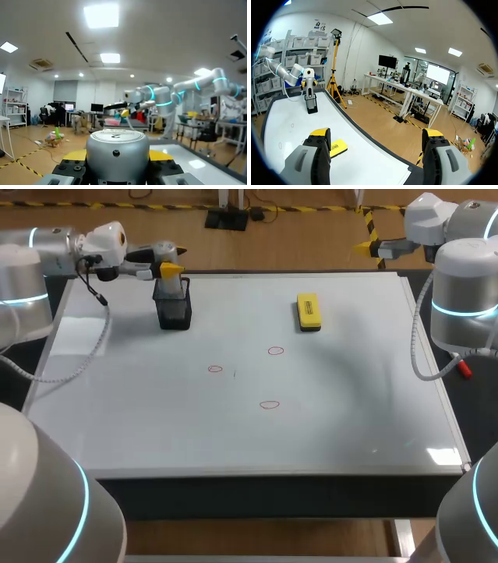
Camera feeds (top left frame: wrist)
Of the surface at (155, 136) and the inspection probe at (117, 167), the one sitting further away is the surface at (155, 136).
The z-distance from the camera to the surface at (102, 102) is 16.3 feet.
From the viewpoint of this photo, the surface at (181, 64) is 10.8 feet away.
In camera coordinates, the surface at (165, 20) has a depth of 5.3 feet.
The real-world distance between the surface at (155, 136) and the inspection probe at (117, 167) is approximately 13.2 feet.
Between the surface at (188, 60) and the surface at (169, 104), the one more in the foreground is the surface at (169, 104).
